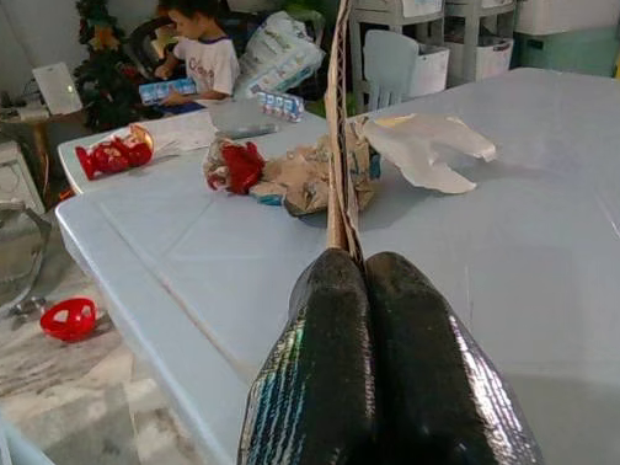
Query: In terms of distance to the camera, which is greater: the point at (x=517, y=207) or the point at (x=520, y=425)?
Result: The point at (x=517, y=207)
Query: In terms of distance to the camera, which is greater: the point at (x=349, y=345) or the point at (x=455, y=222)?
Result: The point at (x=455, y=222)
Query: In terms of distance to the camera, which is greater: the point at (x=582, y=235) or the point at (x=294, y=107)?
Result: The point at (x=294, y=107)
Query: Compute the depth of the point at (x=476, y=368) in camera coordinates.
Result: Around 6.4 centimetres
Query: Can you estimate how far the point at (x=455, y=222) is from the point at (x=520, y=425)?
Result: Around 32.6 centimetres
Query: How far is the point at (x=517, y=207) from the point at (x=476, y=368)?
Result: Around 35.5 centimetres
